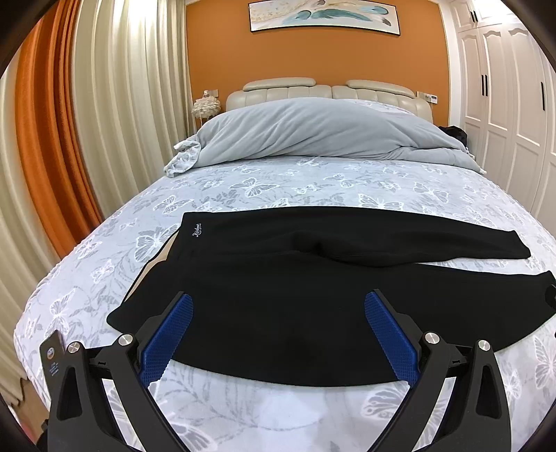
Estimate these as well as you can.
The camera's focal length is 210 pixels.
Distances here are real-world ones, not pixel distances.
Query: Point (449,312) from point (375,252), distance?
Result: Best guess: 164 millimetres.
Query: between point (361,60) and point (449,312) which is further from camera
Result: Point (361,60), by depth.
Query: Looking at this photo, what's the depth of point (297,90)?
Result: Maybe 1555 millimetres.
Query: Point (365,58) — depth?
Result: Point (365,58) sits about 1397 millimetres away.
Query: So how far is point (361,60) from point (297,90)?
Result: That's roughly 742 millimetres.
